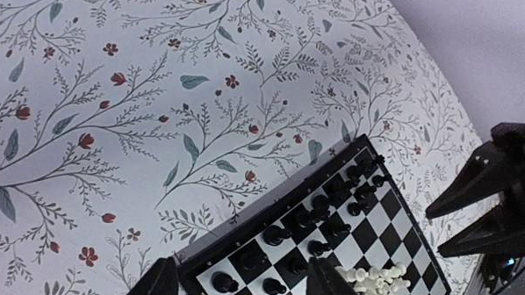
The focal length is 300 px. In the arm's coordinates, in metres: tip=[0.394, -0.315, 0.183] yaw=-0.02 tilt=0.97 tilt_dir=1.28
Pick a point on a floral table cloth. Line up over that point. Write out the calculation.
Floral table cloth: at (147, 94)
Where the gripper would land: (171, 263)
Offset right in the picture: about -0.038 m
Offset up in the picture: about 0.162 m
Picture right, in the arm's axes = (cos(yaw), sin(yaw)) = (cos(-0.02), sin(-0.02)) = (1.000, -0.020)
Picture up, in the arm's axes = (-sin(yaw), cos(yaw)) = (0.020, 1.000)
Move = offset right * picture right + offset up * picture up = -0.038 * (1.000, -0.020) + 0.162 * (0.020, 1.000) = (-0.035, 0.163) m
Target = tip + move = (0.394, -0.315) + (-0.035, 0.163) = (0.359, -0.152) m
Length of the move = sqrt((-0.035)^2 + 0.163^2) = 0.167 m
Lined up to begin with (within 0.02 m)? 0.167 >= 0.02, so no
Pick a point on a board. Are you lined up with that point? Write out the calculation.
Board: at (385, 236)
Where the gripper would land: (171, 263)
Offset right in the picture: about 0.243 m
Offset up in the picture: about 0.023 m
Picture right, in the arm's axes = (cos(yaw), sin(yaw)) = (cos(-0.02), sin(-0.02)) = (1.000, -0.020)
Picture up, in the arm's axes = (-sin(yaw), cos(yaw)) = (0.020, 1.000)
Move = offset right * picture right + offset up * picture up = 0.243 * (1.000, -0.020) + 0.023 * (0.020, 1.000) = (0.243, 0.018) m
Target = tip + move = (0.394, -0.315) + (0.243, 0.018) = (0.637, -0.297) m
Length of the move = sqrt(0.243^2 + 0.018^2) = 0.244 m
Lined up (within 0.02 m)? 0.244 >= 0.02, so no
